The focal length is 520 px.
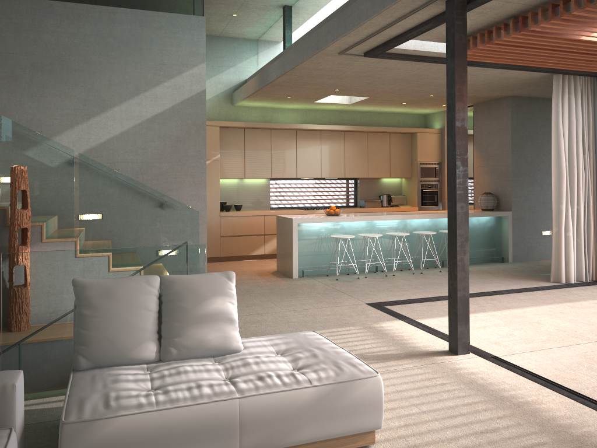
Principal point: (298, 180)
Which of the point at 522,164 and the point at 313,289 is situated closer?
the point at 313,289

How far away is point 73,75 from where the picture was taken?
668cm

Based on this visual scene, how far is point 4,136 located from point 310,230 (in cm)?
437

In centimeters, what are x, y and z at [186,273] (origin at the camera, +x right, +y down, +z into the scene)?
(-82, 68, 376)

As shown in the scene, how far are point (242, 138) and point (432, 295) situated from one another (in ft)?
15.9

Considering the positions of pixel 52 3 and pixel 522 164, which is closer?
pixel 52 3

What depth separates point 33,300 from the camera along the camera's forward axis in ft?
11.2

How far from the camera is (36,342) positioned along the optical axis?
11.2ft

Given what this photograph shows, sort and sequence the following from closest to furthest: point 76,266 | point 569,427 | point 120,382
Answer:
point 120,382
point 569,427
point 76,266

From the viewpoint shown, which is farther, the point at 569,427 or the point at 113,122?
the point at 113,122

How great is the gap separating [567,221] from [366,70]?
3.52 meters

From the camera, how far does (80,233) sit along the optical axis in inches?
216

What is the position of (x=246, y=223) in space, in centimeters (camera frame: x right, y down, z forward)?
(-96, 79, 956)

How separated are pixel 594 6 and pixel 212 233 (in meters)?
6.98

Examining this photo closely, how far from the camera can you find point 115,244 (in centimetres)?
559

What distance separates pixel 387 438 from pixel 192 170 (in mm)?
5024

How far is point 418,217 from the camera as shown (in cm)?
846

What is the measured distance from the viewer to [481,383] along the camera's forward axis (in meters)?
3.63

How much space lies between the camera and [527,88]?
848 centimetres

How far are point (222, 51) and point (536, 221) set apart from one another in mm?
6690

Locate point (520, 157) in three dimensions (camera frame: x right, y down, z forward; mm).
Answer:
(3961, -409, 9198)

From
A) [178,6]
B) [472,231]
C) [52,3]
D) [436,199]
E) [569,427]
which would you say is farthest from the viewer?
[436,199]

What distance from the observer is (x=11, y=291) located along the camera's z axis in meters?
3.37
